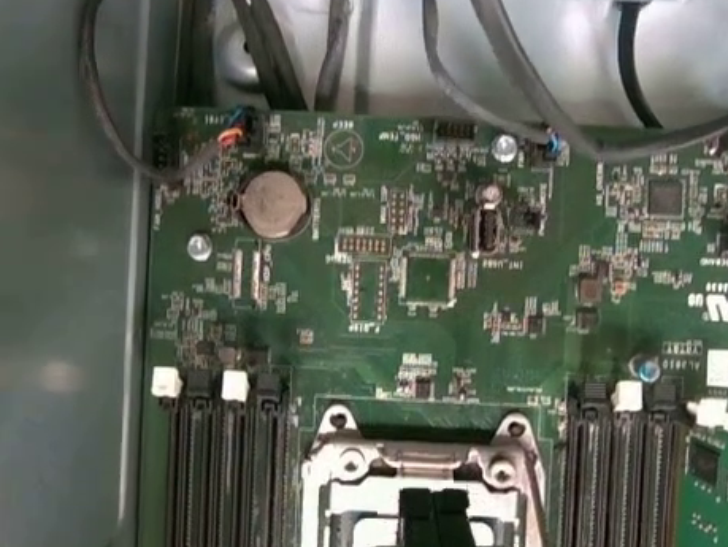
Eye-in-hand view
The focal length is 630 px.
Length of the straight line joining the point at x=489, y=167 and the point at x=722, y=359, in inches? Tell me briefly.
Roughly 4 inches in a straight line.
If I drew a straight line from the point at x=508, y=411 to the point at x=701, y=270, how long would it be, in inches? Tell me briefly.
~3 inches
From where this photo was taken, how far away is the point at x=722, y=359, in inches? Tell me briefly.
About 8 inches from the camera.
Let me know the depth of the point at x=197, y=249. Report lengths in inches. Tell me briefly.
Close to 8 inches.
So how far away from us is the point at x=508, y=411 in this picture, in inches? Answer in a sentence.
The depth is 8 inches.
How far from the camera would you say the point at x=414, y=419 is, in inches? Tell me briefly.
Estimated at 8 inches.
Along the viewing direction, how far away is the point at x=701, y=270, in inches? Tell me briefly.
Maybe 8 inches.
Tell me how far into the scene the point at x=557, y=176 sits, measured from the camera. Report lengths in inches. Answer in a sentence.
The point at x=557, y=176 sits about 8 inches away.
